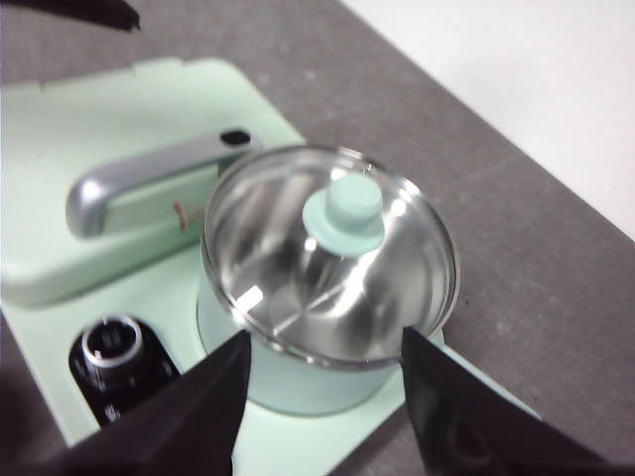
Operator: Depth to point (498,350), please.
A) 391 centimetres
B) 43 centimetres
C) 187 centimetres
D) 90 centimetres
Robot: B
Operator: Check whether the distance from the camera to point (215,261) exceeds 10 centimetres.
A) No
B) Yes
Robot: B
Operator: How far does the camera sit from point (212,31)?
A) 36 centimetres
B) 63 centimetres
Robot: B
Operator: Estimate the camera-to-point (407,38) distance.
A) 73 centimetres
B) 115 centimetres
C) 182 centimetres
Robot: A
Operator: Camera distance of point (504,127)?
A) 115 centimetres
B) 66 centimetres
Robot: B
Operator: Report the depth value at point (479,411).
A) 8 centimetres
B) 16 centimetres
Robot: A
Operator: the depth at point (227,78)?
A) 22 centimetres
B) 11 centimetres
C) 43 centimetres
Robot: C
